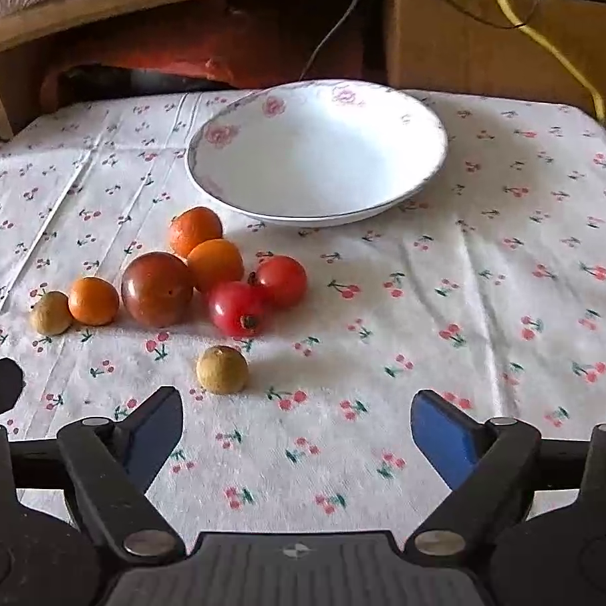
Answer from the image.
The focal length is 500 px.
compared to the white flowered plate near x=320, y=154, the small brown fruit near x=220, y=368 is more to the left in this shot.
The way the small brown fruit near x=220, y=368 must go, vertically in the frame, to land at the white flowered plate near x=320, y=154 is up.
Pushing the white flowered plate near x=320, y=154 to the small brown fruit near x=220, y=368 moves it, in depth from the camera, closer
